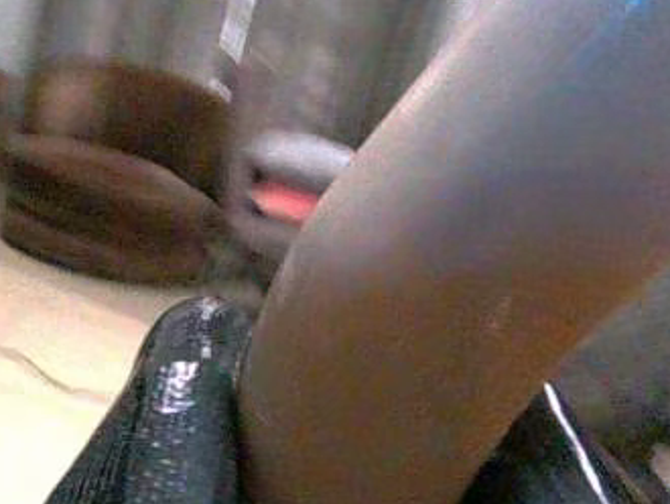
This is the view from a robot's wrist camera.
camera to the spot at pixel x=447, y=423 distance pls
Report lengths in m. 0.062 metres
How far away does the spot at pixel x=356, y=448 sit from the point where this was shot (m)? 0.063 metres
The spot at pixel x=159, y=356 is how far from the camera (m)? 0.071 metres
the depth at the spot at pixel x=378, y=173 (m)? 0.064 metres
